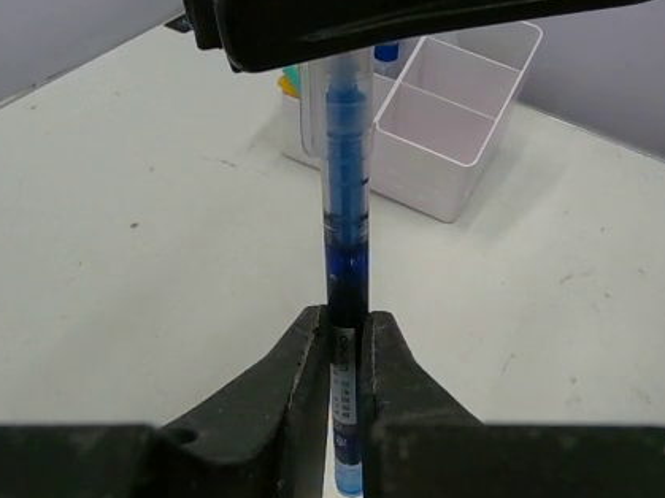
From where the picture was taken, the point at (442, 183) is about 0.53 m away.
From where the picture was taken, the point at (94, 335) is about 0.46 m away.
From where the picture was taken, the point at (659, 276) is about 0.54 m away.
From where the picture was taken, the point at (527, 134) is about 0.67 m away.
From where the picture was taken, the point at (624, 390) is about 0.45 m away.
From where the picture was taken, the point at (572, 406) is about 0.44 m away.
